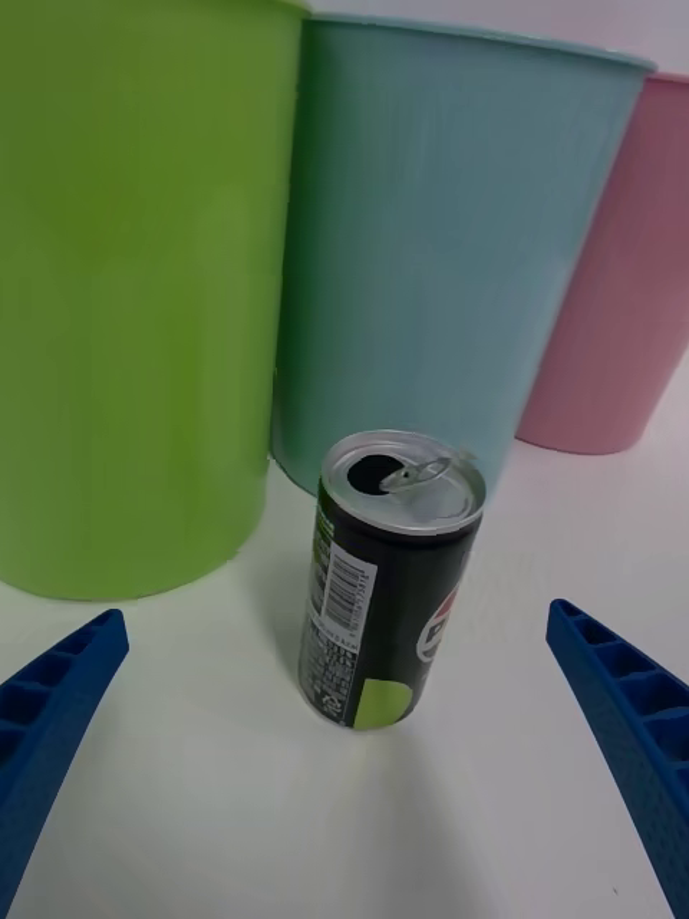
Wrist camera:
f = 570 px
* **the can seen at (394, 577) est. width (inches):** 1.9
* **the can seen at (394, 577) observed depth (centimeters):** 16.6
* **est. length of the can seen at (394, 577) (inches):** 4.4
